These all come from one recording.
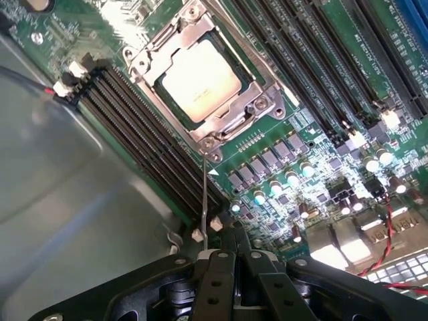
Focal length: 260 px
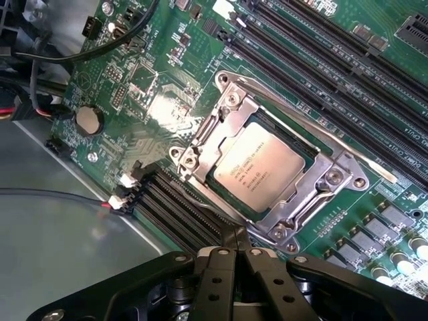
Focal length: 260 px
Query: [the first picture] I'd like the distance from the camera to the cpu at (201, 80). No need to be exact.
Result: 0.17 metres
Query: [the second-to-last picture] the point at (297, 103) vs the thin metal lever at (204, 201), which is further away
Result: The thin metal lever at (204, 201)
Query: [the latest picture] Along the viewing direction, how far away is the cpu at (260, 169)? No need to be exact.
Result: 0.15 metres
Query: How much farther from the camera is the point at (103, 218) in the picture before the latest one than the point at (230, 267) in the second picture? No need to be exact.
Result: 0.08 metres
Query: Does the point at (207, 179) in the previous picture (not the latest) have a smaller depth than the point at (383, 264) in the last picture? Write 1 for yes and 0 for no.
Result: 0
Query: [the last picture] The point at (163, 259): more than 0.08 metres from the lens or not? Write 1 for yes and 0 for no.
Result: 1
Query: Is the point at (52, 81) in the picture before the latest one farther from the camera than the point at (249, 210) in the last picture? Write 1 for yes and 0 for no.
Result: 1
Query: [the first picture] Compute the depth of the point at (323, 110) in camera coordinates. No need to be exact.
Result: 0.17 metres
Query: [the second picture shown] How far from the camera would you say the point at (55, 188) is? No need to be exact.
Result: 0.18 metres
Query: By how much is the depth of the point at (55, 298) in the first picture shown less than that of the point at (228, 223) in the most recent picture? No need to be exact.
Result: 0.05 metres
